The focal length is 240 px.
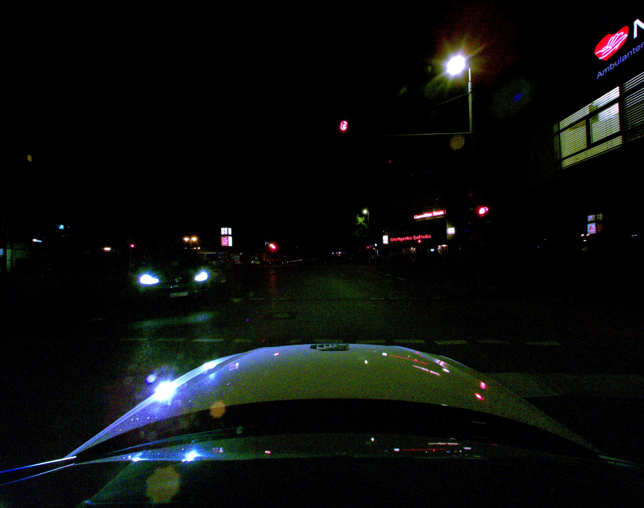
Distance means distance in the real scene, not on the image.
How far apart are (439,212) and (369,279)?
23878 millimetres

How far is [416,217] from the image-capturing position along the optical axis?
36.2 metres

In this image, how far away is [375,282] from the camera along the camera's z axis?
13054 millimetres

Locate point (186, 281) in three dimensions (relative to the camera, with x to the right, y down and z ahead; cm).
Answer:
(-456, 94, 786)

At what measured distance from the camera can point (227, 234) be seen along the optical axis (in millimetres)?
30194

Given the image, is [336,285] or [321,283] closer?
[336,285]

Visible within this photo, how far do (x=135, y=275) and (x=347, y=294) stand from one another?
72.9 feet

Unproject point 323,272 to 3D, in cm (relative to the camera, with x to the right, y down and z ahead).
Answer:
(-25, 175, 2102)

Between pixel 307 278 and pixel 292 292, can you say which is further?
pixel 307 278

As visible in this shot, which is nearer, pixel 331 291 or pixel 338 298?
pixel 338 298

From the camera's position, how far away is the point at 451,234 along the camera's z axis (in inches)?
1312

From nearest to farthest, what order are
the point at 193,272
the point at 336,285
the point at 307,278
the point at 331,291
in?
the point at 193,272 → the point at 331,291 → the point at 336,285 → the point at 307,278

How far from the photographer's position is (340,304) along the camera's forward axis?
728 centimetres

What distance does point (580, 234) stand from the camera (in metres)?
13.7

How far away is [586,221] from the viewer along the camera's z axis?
1348cm

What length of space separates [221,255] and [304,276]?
150 ft

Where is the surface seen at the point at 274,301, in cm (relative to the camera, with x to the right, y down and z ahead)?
(-173, 160, 808)

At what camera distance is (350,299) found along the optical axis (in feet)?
26.2

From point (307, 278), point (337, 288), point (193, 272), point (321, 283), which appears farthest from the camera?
point (307, 278)

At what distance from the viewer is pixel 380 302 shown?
749 centimetres

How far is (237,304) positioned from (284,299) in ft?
5.13

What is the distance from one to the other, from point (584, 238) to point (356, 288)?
13689 millimetres

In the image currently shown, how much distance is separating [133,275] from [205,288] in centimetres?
1915
